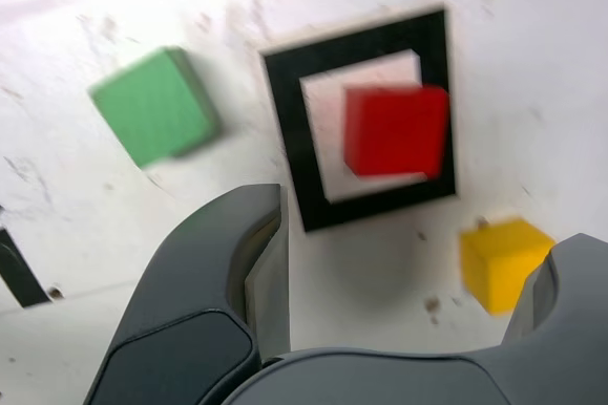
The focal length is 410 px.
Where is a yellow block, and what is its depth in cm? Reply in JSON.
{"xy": [501, 253], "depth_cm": 23.0}
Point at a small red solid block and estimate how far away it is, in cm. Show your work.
Position in the image: (396, 125)
Opposite edges: (395, 173), (397, 88)
Size in pixels = √((397 - 395)² + (173 - 88)²) = 85 px
Real size ≈ 3.8 cm
Depth = focal length · real size / size in pixels = 410 · 3.8 / 85 = 18.3 cm
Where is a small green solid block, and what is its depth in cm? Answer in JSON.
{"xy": [155, 106], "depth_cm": 17.9}
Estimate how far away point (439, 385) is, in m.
0.057
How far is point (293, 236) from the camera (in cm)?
25.2
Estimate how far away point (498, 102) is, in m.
0.223
